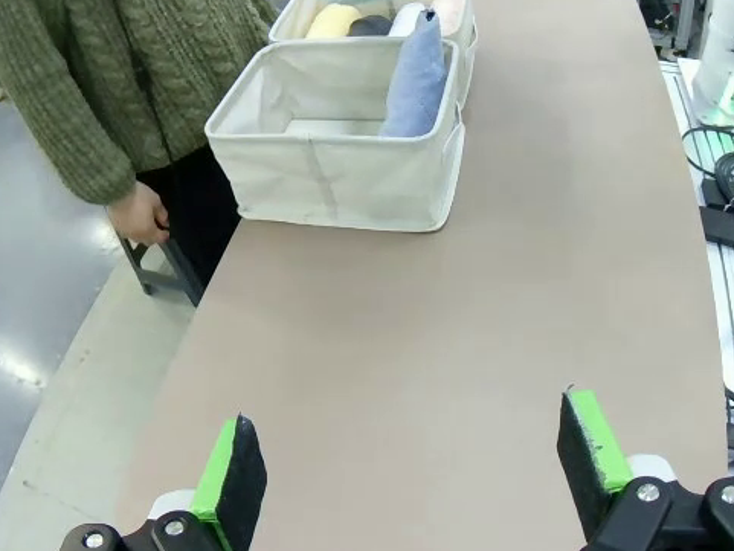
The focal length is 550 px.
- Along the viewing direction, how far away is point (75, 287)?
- 1.91 meters
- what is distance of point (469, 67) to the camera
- 0.81 meters
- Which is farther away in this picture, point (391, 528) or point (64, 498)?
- Point (64, 498)
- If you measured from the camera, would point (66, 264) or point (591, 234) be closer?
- Point (591, 234)
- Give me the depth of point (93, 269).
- 1.95 meters
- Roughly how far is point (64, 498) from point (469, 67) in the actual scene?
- 1.55 meters
